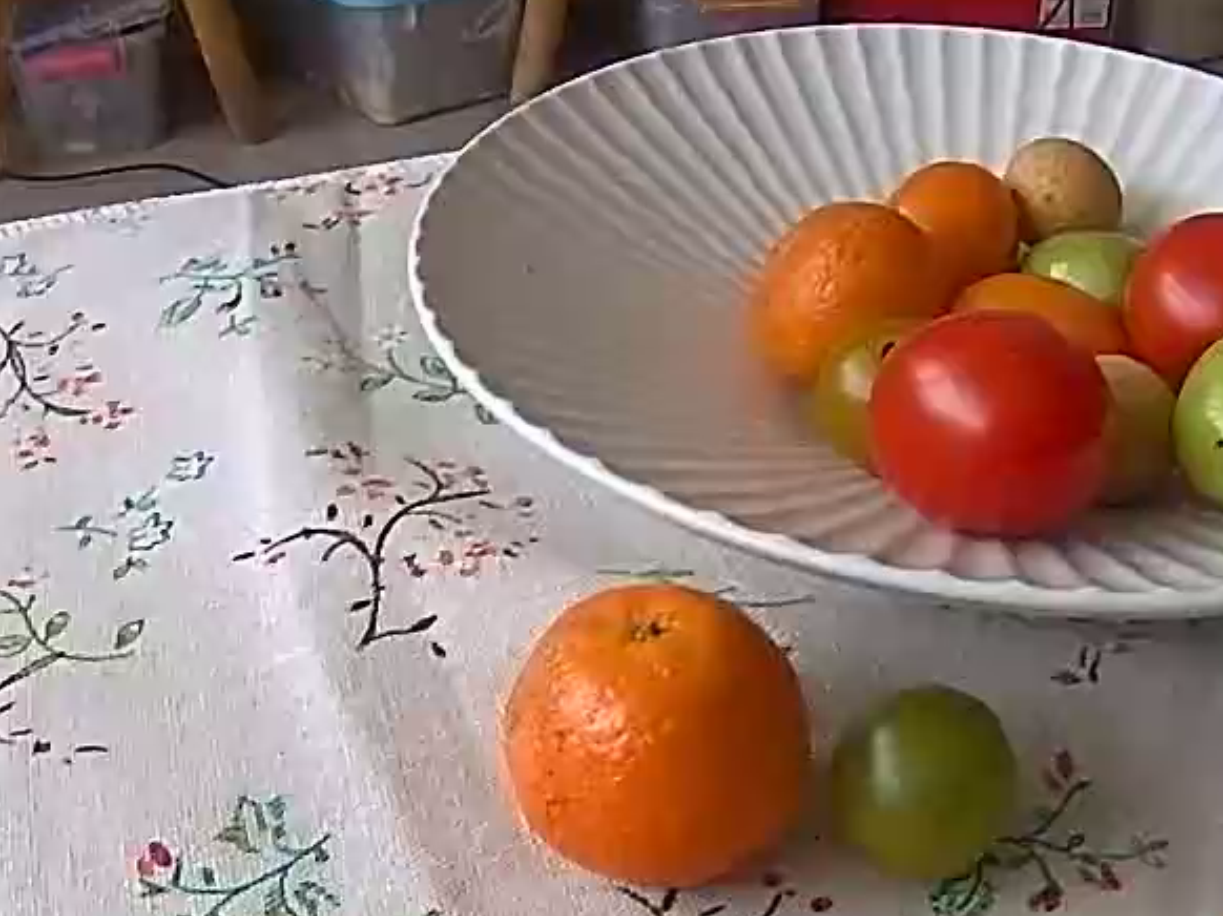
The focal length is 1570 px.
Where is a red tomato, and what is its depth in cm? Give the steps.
Pixel: (984, 402)
Edges: (871, 425), (1104, 425)
Apparent size = 1104 - 871 = 233 px
True size ≈ 3.4 cm
Depth = focal length × true size / apparent size = 1570 × 3.4 / 233 = 22.9 cm
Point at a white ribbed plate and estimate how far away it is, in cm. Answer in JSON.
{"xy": [597, 230], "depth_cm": 29.9}
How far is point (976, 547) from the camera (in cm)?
22.3
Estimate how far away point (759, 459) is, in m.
0.253
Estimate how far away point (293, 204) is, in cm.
36.2
